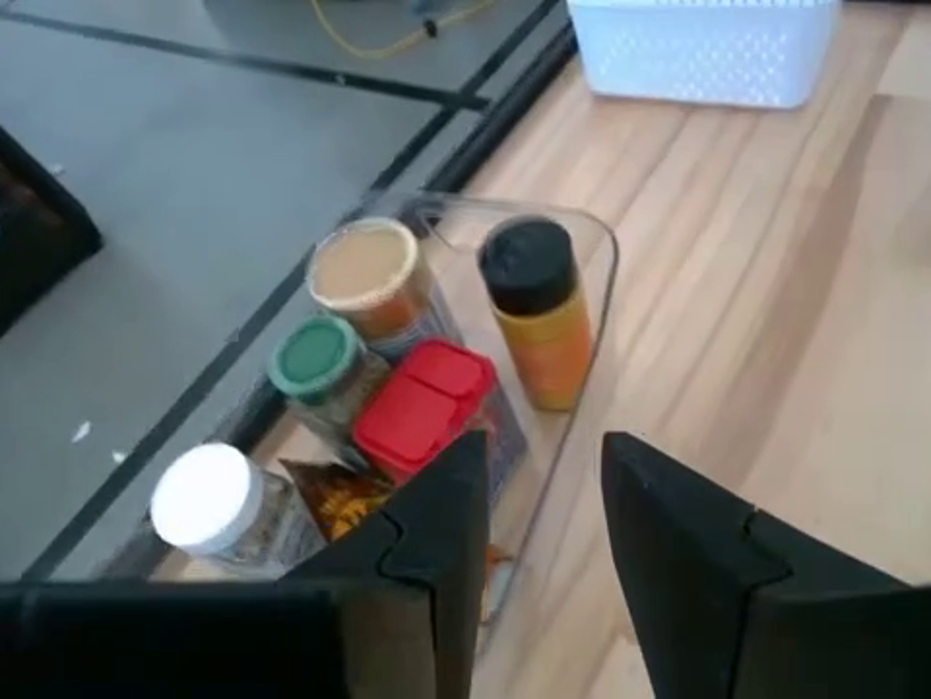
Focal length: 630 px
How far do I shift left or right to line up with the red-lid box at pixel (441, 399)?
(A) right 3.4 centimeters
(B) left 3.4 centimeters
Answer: B
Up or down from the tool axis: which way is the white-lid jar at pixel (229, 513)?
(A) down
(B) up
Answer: A
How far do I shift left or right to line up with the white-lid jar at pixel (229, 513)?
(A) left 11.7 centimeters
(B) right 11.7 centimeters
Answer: A
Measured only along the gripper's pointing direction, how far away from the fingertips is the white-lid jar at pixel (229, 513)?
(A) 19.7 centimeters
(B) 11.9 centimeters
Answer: B
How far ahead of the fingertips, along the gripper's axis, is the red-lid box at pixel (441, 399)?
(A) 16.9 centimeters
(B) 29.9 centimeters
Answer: A
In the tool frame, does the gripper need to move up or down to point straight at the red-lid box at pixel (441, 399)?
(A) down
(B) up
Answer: A
